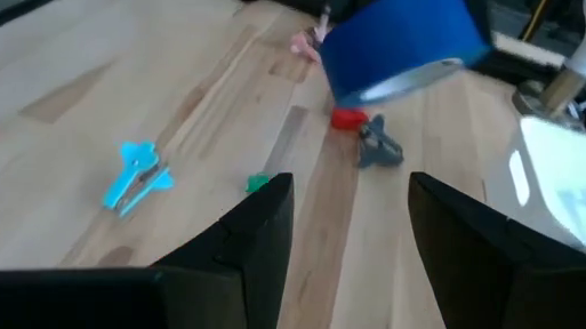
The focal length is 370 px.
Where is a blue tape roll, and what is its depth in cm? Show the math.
Location: (409, 39)
Endpoints: (326, 74), (468, 14)
Size in pixels = sqrt((468 - 326)^2 + (74 - 14)^2) = 154 px
Real size ≈ 5.3 cm
Distance from the camera = focal length * real size / size in pixels = 370 * 5.3 / 154 = 12.7 cm
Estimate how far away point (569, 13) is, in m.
2.750
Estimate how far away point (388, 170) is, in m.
0.374
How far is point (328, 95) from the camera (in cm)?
44.0
